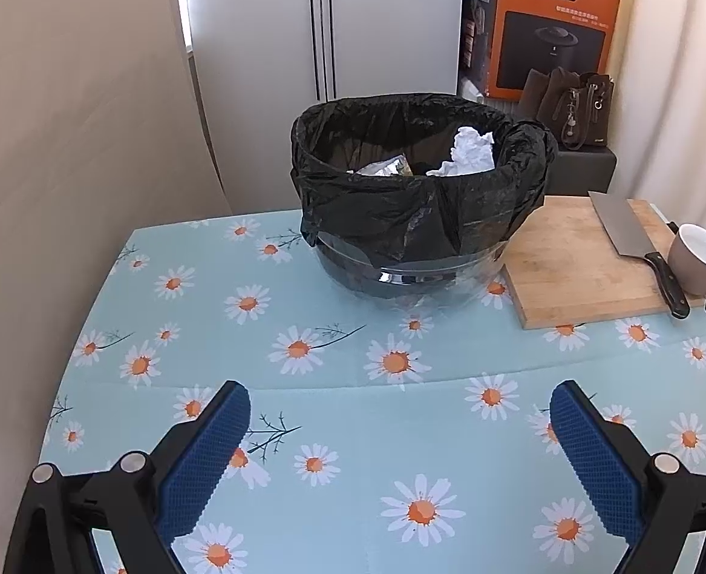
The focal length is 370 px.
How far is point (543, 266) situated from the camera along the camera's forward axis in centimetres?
43.0

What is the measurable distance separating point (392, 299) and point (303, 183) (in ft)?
0.515

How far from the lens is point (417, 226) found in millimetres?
285

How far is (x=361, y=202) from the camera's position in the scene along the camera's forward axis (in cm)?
29.5

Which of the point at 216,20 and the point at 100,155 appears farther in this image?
the point at 216,20

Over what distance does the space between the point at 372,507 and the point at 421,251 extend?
0.220m

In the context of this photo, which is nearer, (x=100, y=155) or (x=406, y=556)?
(x=406, y=556)

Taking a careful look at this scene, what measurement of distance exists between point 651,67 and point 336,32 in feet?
3.416

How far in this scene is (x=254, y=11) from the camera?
101.6 cm

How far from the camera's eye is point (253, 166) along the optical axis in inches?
58.39

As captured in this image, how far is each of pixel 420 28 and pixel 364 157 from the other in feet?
3.220

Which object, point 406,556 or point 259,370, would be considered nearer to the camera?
point 406,556

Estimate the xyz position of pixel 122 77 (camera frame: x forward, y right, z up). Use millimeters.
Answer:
(546, -470, 400)

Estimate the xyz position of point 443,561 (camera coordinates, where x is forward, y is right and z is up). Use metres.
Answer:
(0.236, 0.065, -0.224)

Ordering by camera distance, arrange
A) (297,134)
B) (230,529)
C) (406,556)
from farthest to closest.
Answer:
(297,134) > (230,529) > (406,556)

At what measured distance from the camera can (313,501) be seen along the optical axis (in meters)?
0.284

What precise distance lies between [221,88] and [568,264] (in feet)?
4.396

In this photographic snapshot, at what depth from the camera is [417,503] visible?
0.275 m

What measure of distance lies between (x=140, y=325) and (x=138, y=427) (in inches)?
5.83

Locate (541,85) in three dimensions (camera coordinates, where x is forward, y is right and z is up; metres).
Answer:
(0.845, 0.517, 0.576)

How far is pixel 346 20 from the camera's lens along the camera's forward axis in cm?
106.4

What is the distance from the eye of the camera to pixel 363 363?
0.379m

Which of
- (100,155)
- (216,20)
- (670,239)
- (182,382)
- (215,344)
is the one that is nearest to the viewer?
(182,382)
